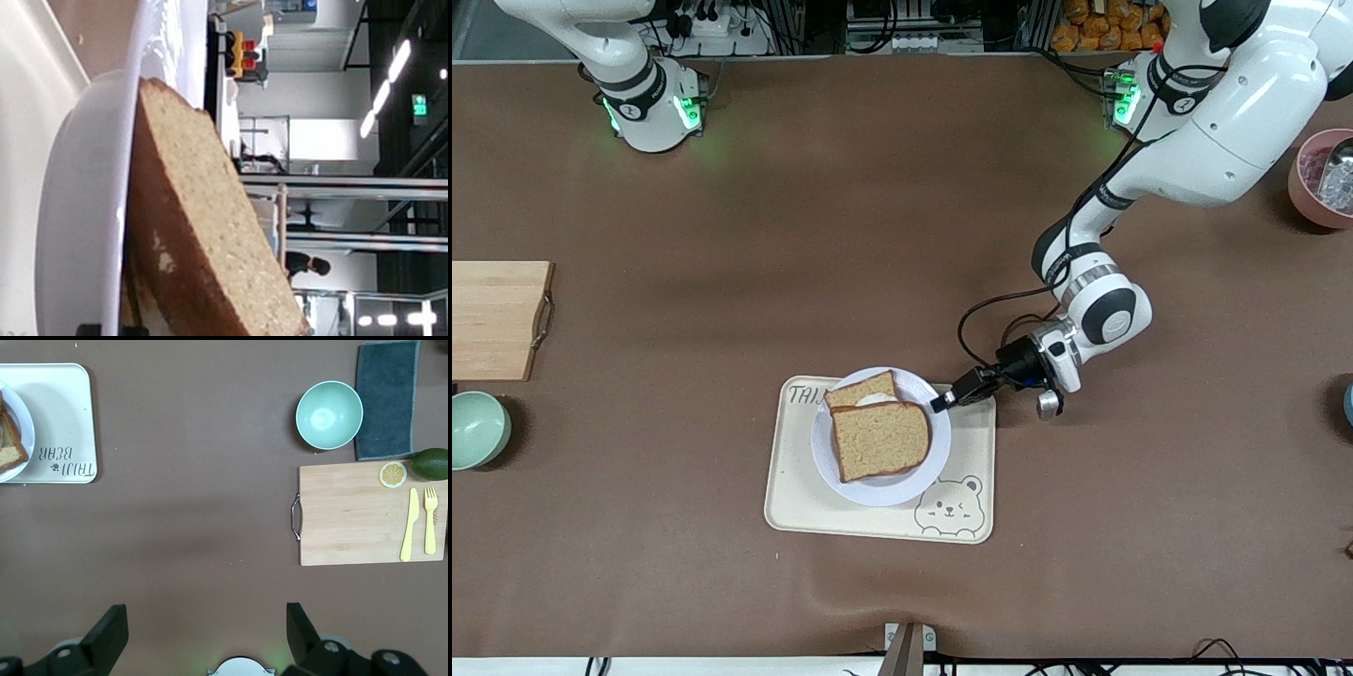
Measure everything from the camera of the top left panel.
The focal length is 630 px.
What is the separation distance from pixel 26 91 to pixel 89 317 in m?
0.23

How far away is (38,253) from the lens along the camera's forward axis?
16.5 centimetres

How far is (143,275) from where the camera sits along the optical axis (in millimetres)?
171

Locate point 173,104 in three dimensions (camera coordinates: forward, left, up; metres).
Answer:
(0.198, 0.016, 0.020)

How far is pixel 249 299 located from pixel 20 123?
8.31 inches

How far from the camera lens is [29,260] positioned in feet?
1.19

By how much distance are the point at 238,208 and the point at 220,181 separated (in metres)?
0.01

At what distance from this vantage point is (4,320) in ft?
1.07

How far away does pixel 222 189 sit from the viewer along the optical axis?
201mm

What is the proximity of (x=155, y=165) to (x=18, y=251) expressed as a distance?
0.675 ft

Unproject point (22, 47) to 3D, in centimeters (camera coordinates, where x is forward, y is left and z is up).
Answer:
(33.8, 11.3, 6.7)

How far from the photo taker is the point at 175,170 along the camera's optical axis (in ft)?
0.57

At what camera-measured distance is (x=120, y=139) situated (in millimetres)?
156

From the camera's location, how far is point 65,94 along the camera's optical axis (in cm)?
41.2

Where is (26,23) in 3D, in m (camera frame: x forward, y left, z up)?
(0.344, 0.112, 0.082)

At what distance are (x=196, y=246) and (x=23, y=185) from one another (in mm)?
213

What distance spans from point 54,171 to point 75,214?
0.02 m

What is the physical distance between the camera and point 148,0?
0.18 m
